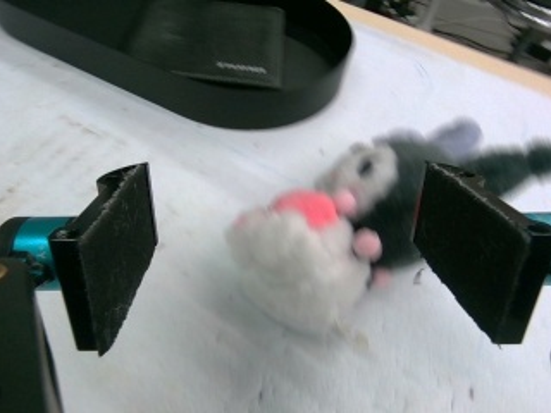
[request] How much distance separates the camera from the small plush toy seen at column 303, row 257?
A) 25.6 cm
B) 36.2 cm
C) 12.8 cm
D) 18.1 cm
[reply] C
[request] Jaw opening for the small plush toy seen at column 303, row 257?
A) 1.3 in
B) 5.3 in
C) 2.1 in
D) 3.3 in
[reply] C
